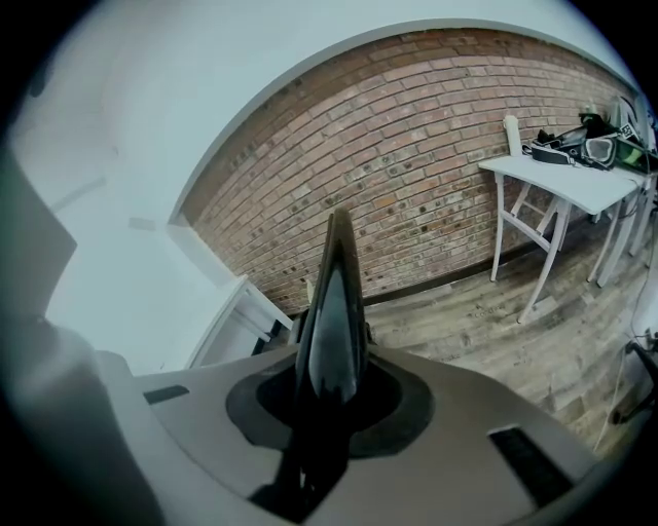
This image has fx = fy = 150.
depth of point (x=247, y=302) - 131.3 cm
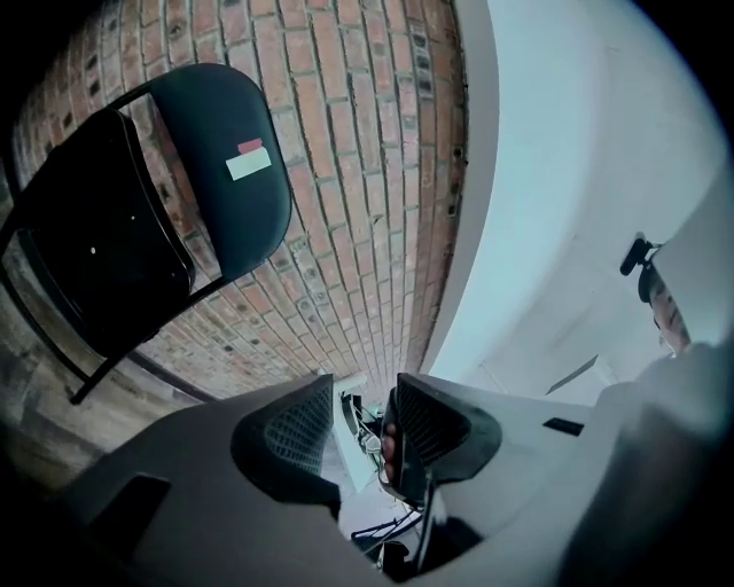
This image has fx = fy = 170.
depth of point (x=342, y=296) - 59.3 cm
